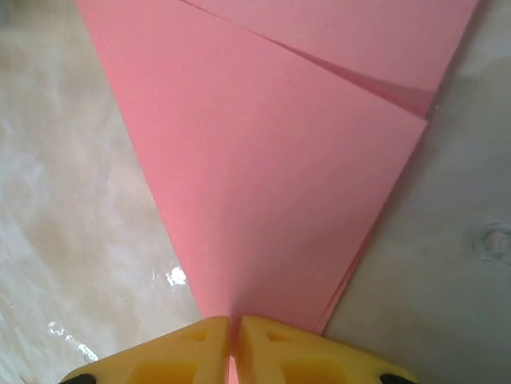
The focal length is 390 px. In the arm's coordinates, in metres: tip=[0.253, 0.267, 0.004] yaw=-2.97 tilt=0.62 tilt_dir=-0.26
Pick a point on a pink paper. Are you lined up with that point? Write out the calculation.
Pink paper: at (384, 16)
Going straight down, the gripper lands at: (241, 333)
Error right in the picture ≈ 0.031 m
Error up in the picture ≈ 0.067 m
Picture right, in the arm's axes = (cos(yaw), sin(yaw)) = (cos(-2.97), sin(-2.97)) = (-0.985, -0.171)
Picture up, in the arm's axes = (-sin(yaw), cos(yaw)) = (0.171, -0.985)
Move = error right × picture right + error up × picture up = 0.031 × (-0.985, -0.171) + 0.067 × (0.171, -0.985) = (-0.019, -0.071) m
Target = tip + move = (0.253, 0.267) + (-0.019, -0.071) = (0.234, 0.196) m
Distance to move = √((-0.019)² + (-0.071)²) = 0.073 m
Lined up (within 0.02 m)? 0.073 ≥ 0.02, so no
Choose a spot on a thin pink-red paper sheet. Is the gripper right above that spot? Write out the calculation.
Thin pink-red paper sheet: at (273, 157)
Going straight down, the gripper lands at: (241, 333)
Error right in the picture ≈ 0.012 m
Error up in the picture ≈ 0.044 m
Picture right, in the arm's axes = (cos(yaw), sin(yaw)) = (cos(-2.97), sin(-2.97)) = (-0.985, -0.171)
Picture up, in the arm's axes = (-sin(yaw), cos(yaw)) = (0.171, -0.985)
Move = error right × picture right + error up × picture up = 0.012 × (-0.985, -0.171) + 0.044 × (0.171, -0.985) = (-0.004, -0.045) m
Target = tip + move = (0.253, 0.267) + (-0.004, -0.045) = (0.249, 0.222) m
Distance to move = √((-0.004)² + (-0.045)²) = 0.045 m
Lined up (within 0.02 m)? 0.045 ≥ 0.02, so no
